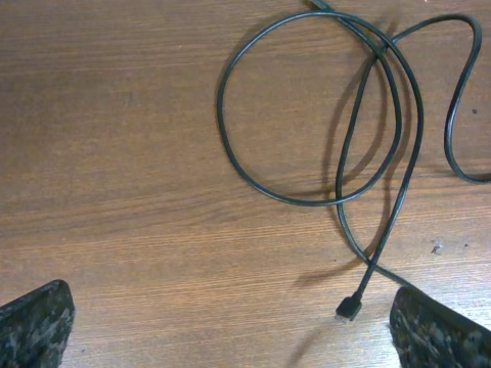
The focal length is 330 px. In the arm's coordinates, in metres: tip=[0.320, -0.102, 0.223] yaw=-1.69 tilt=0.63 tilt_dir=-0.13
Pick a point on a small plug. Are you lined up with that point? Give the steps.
Small plug: at (348, 308)
Where the gripper would land if lowered vertically: (236, 260)
Error right in the image ≈ 0.108 m
Error up in the image ≈ -0.044 m
Image right, in the arm's axes = (cos(yaw), sin(yaw)) = (cos(-1.69), sin(-1.69)) = (-0.119, -0.993)
Image up, in the arm's axes = (-sin(yaw), cos(yaw)) = (0.993, -0.119)
Move = error right · image right + error up · image up = 0.108 · (-0.119, -0.993) + (-0.044) · (0.993, -0.119) = (-0.057, -0.102) m
New position = tip + move = (0.320, -0.102) + (-0.057, -0.102) = (0.263, -0.204) m
Distance to move = √((-0.057)² + (-0.102)²) = 0.117 m
Lined up (within 0.02 m)? 0.117 ≥ 0.02, so no
